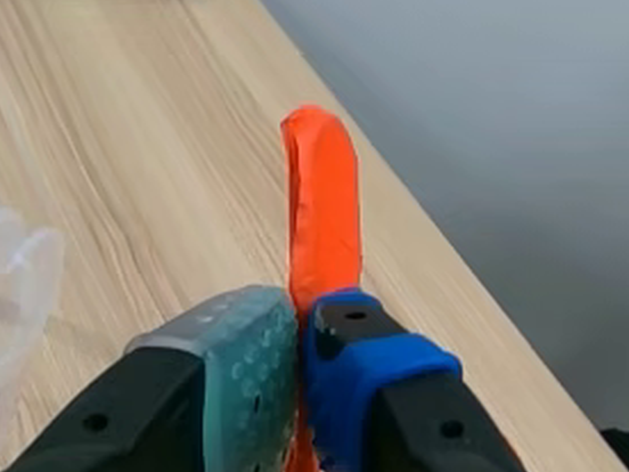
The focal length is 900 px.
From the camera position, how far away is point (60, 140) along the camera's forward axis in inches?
23.69

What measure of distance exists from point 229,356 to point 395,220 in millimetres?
526

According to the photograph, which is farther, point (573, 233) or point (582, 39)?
point (573, 233)

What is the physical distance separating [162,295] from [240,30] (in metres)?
0.323

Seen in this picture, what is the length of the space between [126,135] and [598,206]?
0.565m

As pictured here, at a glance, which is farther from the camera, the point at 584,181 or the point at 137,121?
the point at 584,181

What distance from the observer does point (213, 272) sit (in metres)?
0.544

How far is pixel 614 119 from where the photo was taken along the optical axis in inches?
35.97

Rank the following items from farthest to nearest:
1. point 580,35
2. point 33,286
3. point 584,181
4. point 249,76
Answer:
point 584,181
point 580,35
point 249,76
point 33,286

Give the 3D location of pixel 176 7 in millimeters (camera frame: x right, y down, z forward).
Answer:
(-113, -188, 768)

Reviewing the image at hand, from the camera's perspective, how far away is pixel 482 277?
1.070m

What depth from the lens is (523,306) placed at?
1.080 metres

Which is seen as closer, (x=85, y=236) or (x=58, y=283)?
(x=58, y=283)

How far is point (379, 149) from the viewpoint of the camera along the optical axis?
39.65 inches

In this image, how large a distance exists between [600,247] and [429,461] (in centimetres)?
97.2

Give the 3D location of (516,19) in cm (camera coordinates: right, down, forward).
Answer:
(19.9, -21.2, 88.4)

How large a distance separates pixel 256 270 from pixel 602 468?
238mm

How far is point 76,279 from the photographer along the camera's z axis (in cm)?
51.2

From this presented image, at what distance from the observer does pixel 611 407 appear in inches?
44.62

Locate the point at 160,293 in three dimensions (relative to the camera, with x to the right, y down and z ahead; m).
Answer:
(-0.087, 0.034, 0.521)

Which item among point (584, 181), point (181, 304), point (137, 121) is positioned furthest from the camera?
point (584, 181)

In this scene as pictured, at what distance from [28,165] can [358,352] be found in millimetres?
508

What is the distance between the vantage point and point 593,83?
35.34 inches
